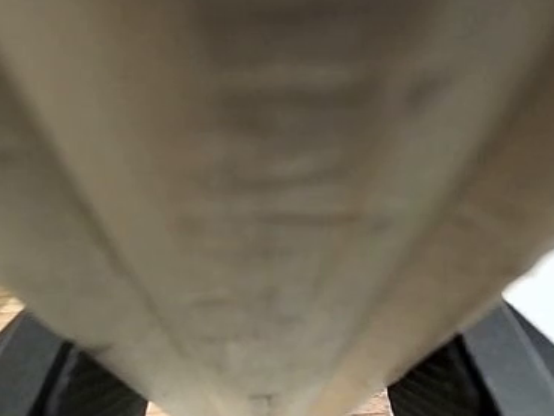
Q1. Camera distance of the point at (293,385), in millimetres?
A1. Approximately 68 mm

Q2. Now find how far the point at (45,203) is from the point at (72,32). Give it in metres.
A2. Approximately 0.017 m

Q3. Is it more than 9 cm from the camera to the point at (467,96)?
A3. No

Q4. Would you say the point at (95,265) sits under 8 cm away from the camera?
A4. Yes

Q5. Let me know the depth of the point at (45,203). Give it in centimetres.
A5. Approximately 4.3 cm

